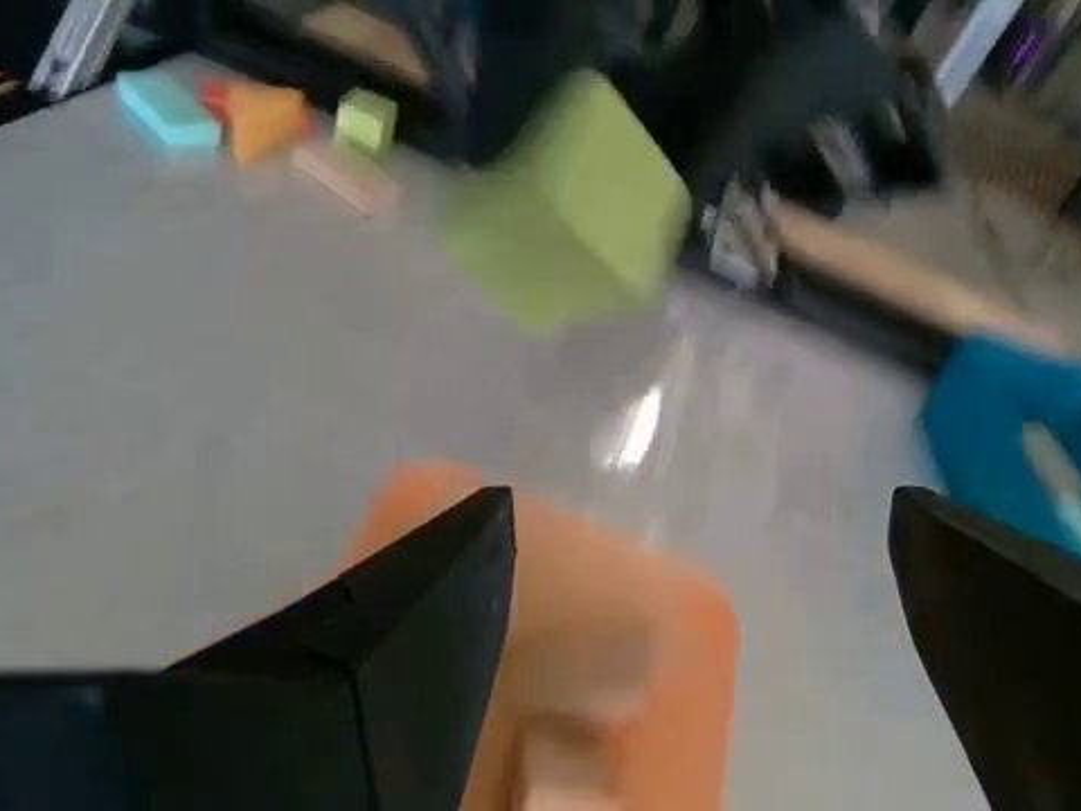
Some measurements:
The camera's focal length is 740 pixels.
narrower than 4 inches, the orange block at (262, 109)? Yes
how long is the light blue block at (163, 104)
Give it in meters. Around 0.067 meters
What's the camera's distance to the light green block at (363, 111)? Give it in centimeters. Around 47.7 centimeters
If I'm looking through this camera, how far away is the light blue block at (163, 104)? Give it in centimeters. Around 43.8 centimeters
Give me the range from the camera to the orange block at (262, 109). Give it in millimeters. Around 450 millimeters
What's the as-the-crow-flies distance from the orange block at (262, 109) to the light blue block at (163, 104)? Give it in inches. Around 2.2 inches
